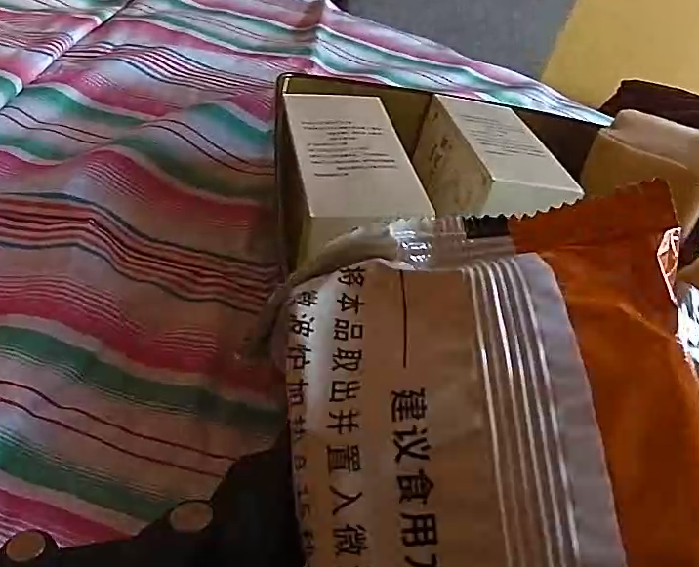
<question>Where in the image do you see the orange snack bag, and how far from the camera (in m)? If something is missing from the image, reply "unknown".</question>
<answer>[506, 433], 0.083 m</answer>
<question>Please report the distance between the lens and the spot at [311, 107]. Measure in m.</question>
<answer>0.279 m</answer>
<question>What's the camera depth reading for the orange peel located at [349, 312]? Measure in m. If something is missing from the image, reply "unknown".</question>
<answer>unknown</answer>
